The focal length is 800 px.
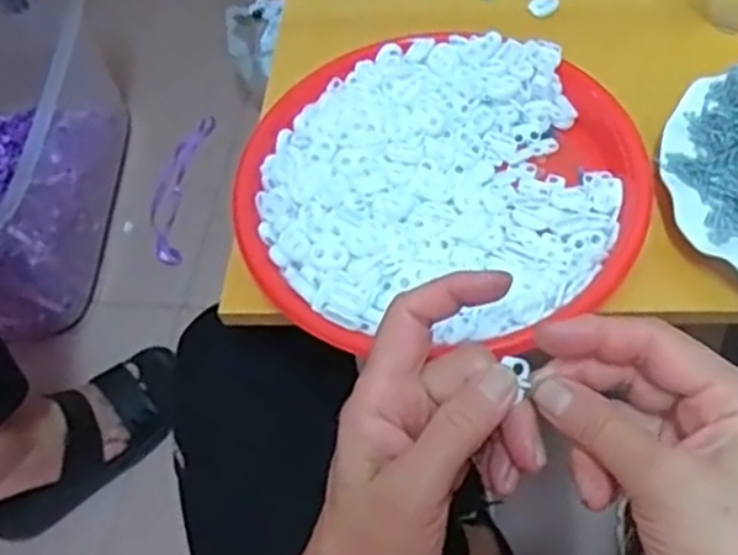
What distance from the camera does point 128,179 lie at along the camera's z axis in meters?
1.141

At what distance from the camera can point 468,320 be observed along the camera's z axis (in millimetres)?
422

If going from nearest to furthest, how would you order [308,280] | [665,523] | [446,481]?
[665,523] → [446,481] → [308,280]

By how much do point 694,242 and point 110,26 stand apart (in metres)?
0.923

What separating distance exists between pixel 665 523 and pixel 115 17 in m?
1.050

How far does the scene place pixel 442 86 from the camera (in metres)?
0.488

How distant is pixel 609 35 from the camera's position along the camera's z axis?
0.540 m

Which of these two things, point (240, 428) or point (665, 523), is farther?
point (240, 428)

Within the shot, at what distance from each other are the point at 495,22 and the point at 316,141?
17.9 cm

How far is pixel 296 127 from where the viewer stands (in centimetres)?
49.2

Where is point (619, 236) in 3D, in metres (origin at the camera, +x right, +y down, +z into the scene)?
(0.141, -0.023, 0.439)

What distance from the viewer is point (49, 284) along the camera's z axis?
39.99 inches

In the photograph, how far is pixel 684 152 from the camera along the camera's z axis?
456mm

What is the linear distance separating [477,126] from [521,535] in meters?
0.507

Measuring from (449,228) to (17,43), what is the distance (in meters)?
1.085

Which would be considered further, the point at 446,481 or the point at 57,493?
the point at 57,493

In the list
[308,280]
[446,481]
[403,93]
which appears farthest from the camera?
[403,93]

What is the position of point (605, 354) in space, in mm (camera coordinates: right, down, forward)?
(89, 29, 298)

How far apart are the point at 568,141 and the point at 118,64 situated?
836 mm

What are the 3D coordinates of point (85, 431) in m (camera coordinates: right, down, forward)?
(-0.300, 0.162, 0.907)

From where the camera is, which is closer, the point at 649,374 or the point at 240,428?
the point at 649,374

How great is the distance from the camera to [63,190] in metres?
1.023

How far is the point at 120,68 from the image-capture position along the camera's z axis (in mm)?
1150
